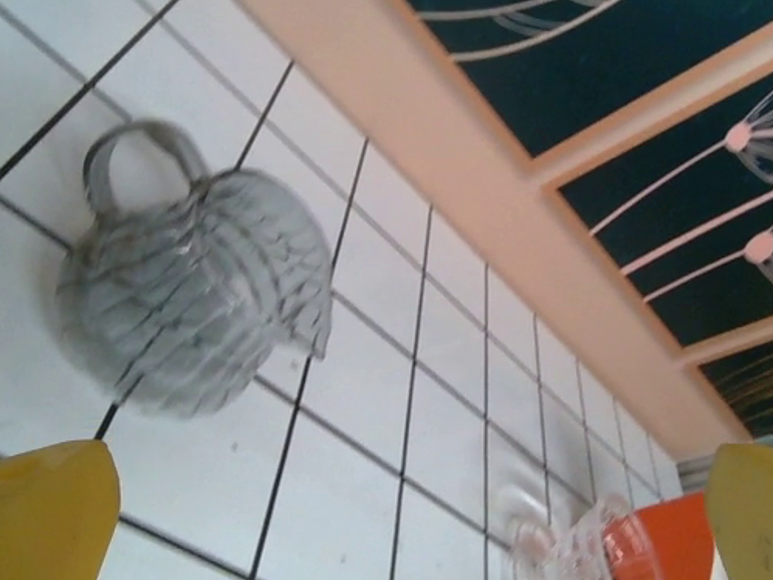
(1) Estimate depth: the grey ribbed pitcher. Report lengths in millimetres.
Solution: 249 millimeters or so.
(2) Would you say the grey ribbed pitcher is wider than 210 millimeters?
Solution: No
